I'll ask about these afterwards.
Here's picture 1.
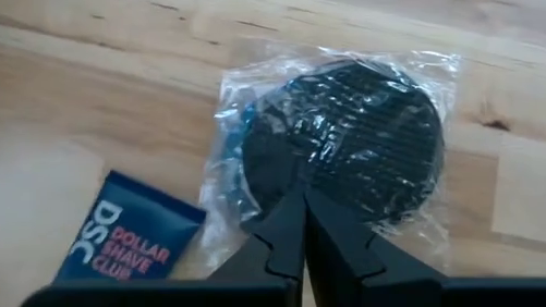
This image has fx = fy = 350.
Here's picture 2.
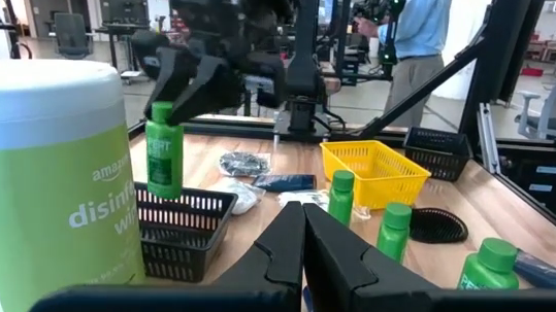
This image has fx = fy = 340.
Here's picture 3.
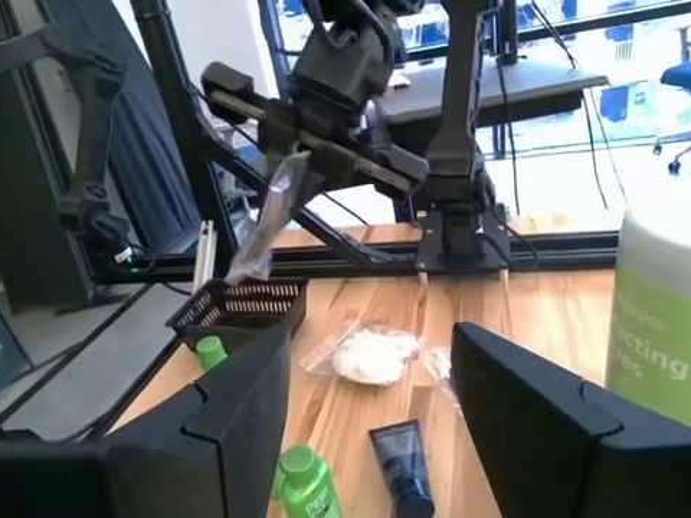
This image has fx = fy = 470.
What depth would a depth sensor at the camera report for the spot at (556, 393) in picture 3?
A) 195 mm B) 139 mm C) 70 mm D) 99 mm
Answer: C
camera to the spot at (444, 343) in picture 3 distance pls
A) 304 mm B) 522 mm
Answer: B
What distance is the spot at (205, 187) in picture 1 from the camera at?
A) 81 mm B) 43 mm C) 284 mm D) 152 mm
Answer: D
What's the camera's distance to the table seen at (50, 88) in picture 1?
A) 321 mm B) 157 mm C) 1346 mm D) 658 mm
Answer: B
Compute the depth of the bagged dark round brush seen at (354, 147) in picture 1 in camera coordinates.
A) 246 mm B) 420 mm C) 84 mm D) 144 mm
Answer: D
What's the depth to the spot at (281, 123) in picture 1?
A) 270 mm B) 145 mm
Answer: B
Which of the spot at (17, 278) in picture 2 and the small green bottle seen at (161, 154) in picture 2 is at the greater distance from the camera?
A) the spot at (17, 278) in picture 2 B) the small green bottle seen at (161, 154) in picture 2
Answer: B
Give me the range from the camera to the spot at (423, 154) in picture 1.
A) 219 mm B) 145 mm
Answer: B
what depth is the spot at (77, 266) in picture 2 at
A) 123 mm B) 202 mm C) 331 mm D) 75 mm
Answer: B
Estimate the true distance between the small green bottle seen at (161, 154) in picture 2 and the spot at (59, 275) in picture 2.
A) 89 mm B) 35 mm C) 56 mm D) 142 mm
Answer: D
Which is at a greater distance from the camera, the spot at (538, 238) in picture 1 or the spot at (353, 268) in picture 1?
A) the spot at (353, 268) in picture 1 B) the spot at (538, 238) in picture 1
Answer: B
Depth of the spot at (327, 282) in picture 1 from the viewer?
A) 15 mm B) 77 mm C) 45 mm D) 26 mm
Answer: B
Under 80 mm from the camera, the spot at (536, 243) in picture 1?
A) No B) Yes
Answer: A
